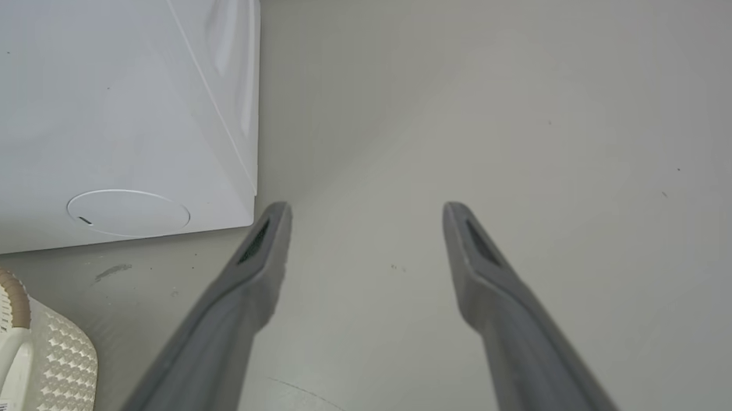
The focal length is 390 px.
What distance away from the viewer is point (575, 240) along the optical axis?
475 mm

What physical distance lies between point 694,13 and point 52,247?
3.578 ft

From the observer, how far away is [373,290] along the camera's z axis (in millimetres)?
451

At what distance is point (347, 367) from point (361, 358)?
1.7 cm

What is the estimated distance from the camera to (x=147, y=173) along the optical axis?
34.1 cm

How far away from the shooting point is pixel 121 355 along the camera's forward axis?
41.3 cm

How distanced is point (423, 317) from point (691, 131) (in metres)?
0.490

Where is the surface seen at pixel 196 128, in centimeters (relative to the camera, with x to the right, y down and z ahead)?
(-13.6, -6.2, 30.5)

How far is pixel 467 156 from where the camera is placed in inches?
21.35

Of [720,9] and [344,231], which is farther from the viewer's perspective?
[720,9]

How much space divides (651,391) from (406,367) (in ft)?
0.825

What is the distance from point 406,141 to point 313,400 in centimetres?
35.3

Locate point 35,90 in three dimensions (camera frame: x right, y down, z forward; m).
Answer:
(-0.221, -0.077, 0.245)

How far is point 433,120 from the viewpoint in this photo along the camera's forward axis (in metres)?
0.575

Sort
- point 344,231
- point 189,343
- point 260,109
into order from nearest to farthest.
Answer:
point 189,343 < point 344,231 < point 260,109

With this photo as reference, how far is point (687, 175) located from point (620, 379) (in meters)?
0.305

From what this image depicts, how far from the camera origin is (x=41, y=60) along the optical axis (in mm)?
227

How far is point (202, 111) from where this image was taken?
31.8 cm

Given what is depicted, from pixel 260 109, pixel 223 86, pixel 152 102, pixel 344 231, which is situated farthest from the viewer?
pixel 260 109

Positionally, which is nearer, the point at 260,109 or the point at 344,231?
the point at 344,231

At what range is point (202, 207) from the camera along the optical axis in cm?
40.6

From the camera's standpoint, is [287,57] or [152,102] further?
[287,57]

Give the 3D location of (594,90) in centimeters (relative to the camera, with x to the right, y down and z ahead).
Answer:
(35.8, -18.1, 59.8)
